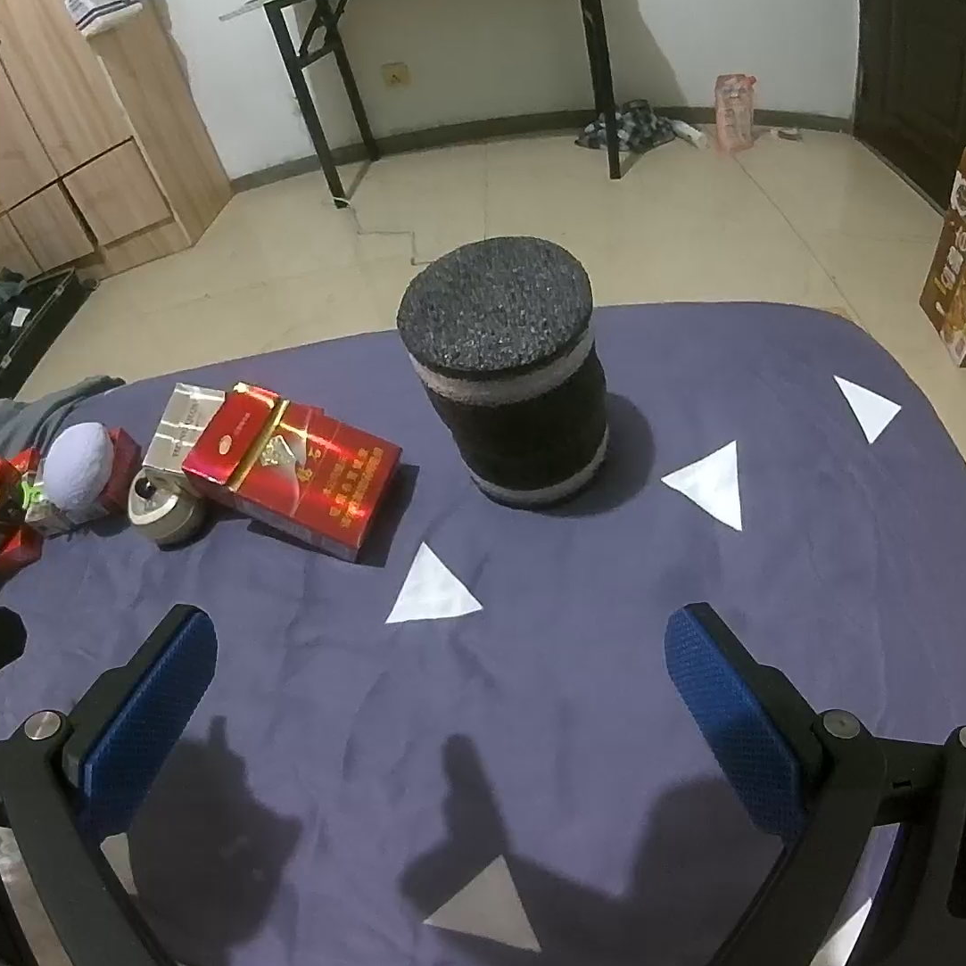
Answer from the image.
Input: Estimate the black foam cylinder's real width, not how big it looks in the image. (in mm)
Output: The estimated width of the black foam cylinder is 64 mm.
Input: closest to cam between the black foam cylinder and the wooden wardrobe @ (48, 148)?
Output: In the depth comparison of the black foam cylinder and the wooden wardrobe @ (48, 148), the closer one is the black foam cylinder.
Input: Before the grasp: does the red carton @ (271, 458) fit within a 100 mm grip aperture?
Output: Yes
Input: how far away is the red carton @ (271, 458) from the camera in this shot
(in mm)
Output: The distance from the camera to the red carton @ (271, 458) is 260 mm.
